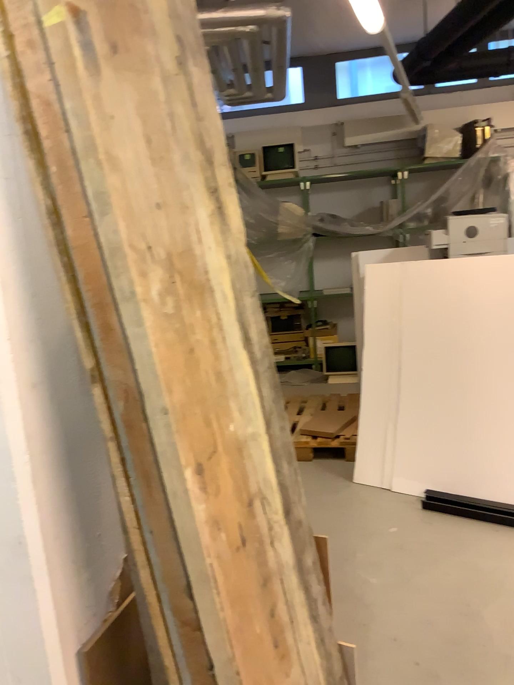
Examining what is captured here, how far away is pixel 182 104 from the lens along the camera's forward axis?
1253 mm

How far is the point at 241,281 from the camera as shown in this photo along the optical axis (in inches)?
53.1

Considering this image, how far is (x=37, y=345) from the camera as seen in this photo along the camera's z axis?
1.17m

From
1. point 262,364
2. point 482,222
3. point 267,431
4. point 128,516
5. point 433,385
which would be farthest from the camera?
point 482,222

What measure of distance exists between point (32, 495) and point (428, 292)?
2.75 metres

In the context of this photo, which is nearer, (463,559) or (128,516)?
(128,516)

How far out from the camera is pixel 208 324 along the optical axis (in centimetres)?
115

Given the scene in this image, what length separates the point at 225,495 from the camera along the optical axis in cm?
109

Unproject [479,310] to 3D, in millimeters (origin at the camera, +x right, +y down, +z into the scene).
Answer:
(1269, -140, 3230)

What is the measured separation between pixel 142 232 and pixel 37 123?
25 centimetres

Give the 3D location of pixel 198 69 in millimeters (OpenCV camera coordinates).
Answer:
(-137, -632, 1354)

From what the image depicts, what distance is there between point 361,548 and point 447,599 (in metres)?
0.52

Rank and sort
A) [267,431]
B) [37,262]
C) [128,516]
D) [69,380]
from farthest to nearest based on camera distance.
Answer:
[267,431]
[69,380]
[37,262]
[128,516]

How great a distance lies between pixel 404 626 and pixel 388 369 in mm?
1628

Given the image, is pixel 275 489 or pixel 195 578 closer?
pixel 195 578

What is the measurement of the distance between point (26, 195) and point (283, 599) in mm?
1091

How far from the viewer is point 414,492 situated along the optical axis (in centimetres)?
336

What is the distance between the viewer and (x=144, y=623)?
1.40m

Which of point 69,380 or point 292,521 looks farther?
point 292,521

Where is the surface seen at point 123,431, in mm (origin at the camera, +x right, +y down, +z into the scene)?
(-244, 176, 1045)

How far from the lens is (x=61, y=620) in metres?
1.23

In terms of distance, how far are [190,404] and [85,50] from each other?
25.2 inches

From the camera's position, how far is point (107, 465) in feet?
3.60
